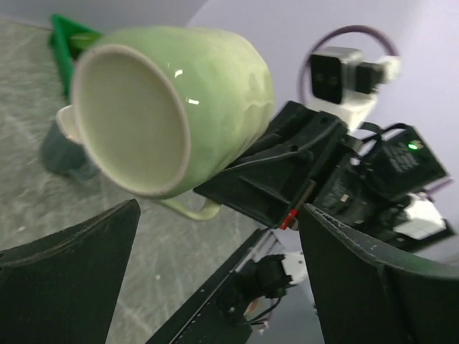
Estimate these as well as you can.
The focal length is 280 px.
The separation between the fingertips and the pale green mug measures 63 mm.
